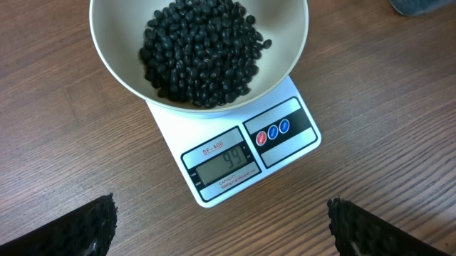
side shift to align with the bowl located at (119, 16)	10 cm left
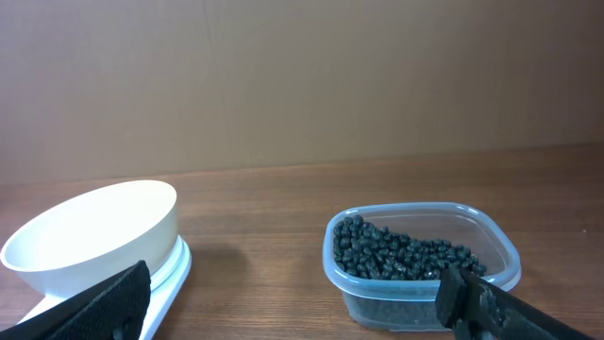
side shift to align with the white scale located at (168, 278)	15 cm left
